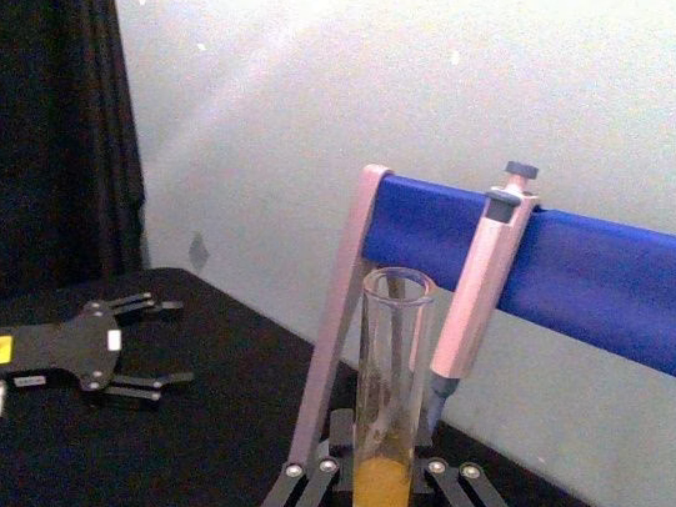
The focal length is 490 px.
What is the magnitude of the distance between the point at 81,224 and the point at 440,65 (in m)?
0.798

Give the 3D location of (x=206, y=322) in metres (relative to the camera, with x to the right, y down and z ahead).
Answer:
(-0.186, 0.099, 0.706)

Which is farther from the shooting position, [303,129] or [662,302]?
[303,129]

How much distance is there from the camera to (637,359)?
0.249m

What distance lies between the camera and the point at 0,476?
1.363ft

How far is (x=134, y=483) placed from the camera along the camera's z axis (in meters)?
0.414

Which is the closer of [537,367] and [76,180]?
[537,367]

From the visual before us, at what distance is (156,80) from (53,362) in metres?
0.624

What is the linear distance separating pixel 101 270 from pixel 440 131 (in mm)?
779

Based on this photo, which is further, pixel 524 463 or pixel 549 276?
pixel 524 463

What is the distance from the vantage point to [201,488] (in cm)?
41.2

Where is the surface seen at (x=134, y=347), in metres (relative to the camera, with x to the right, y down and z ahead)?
(-0.260, 0.121, 0.633)

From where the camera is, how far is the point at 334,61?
54.9cm

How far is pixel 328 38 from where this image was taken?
1.797ft

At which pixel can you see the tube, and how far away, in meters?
(390, 407), 0.119 meters

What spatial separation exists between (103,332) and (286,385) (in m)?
0.240

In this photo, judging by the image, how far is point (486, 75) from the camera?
42.3 cm

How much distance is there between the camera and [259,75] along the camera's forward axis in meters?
0.646
